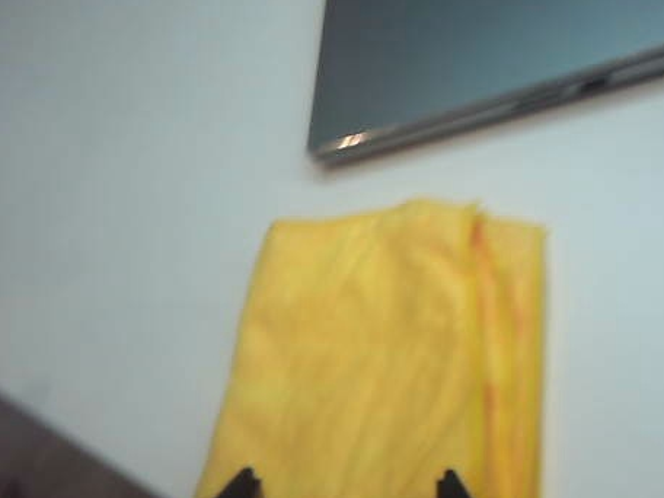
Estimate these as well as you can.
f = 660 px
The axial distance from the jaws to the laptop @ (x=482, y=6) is 0.330 m.
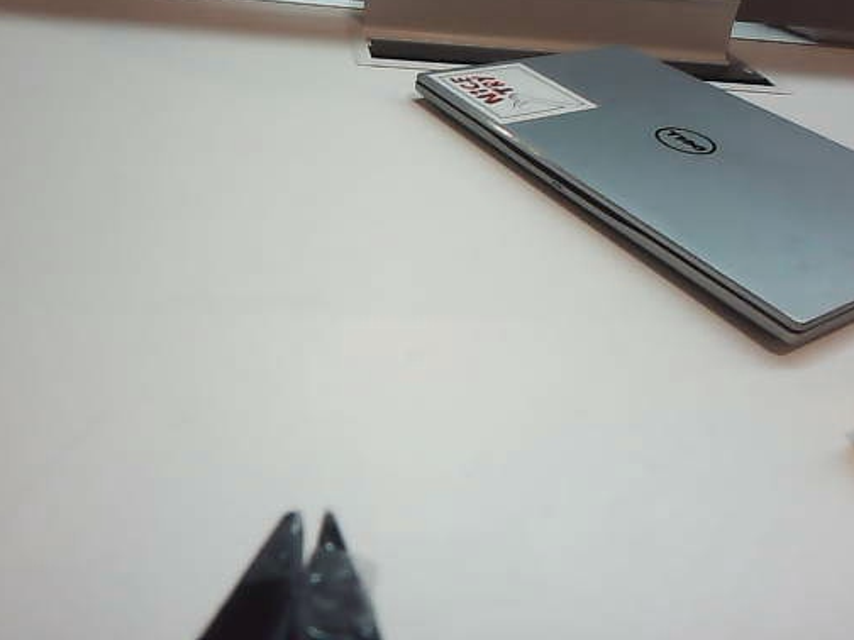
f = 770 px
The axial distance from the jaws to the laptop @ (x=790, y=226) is 0.324 m.
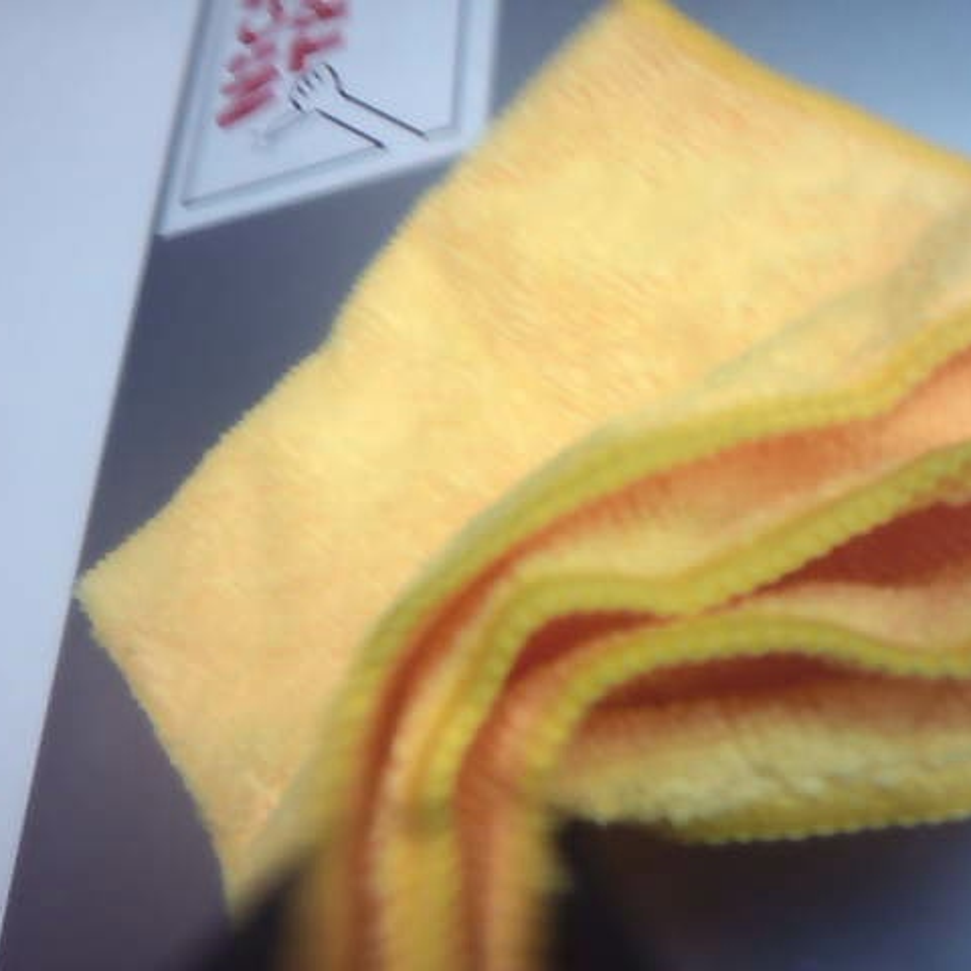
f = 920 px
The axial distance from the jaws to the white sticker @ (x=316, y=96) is 0.180 m.
